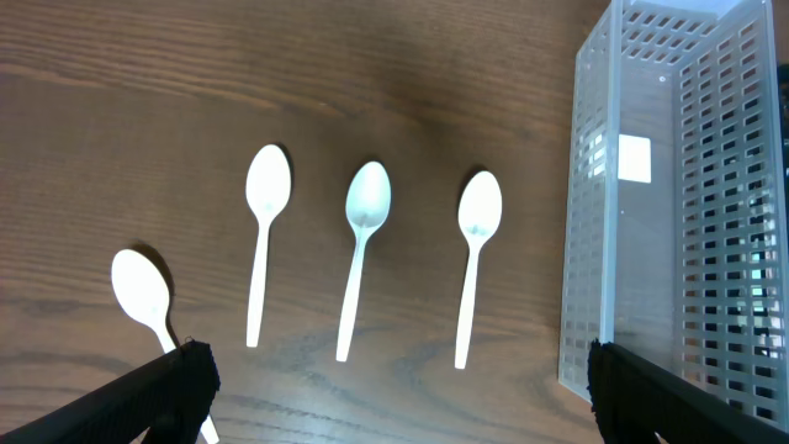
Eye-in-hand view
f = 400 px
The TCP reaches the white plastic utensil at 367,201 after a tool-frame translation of 2.5 centimetres left, 6.2 centimetres down and 24.4 centimetres forward.
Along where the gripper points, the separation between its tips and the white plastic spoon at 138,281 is 19.5 centimetres.
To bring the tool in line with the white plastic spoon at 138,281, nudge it left.
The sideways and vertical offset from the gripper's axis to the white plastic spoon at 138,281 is 20.8 centimetres left and 11.1 centimetres down.
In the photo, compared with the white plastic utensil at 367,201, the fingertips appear lower.
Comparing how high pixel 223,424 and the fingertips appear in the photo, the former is lower.
